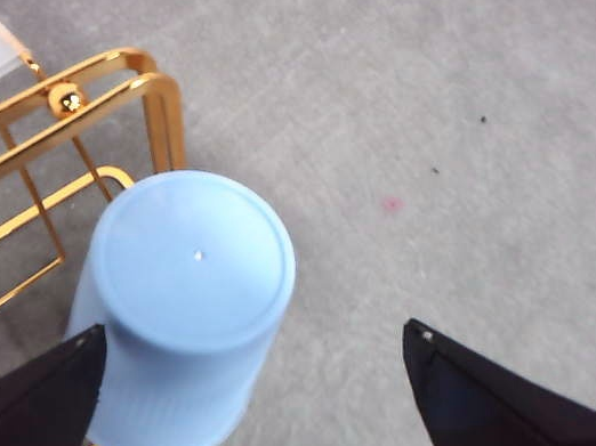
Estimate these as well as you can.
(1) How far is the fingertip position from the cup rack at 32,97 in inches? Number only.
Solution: 3.2
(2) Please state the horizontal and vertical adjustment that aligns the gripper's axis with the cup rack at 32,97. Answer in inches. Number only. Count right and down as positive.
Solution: -2.1, -2.3
